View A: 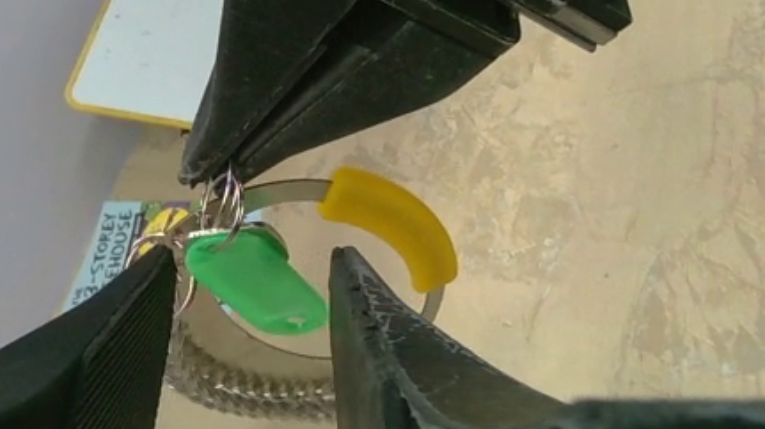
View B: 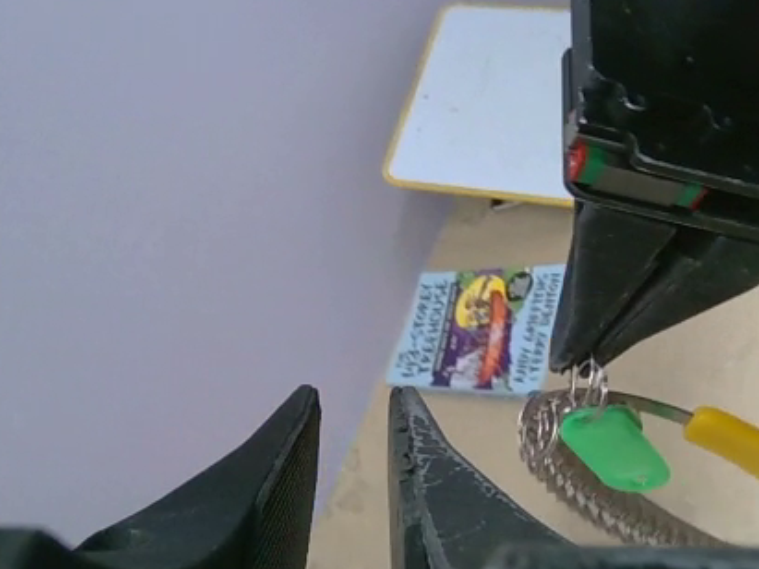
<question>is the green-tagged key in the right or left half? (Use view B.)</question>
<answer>right</answer>
